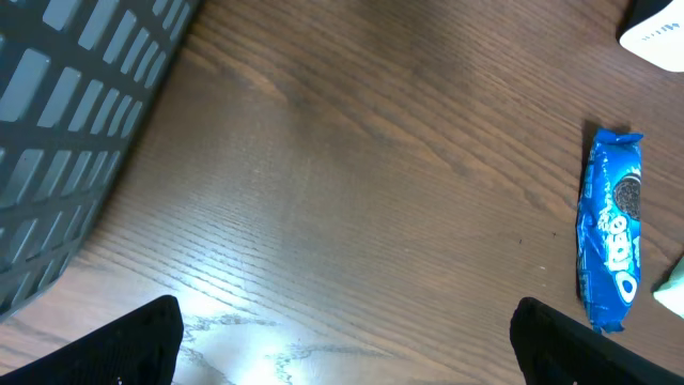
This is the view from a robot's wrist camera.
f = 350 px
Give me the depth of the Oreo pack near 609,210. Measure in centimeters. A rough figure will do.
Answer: roughly 33 cm
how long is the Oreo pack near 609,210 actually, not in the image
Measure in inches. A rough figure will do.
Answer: roughly 8 in
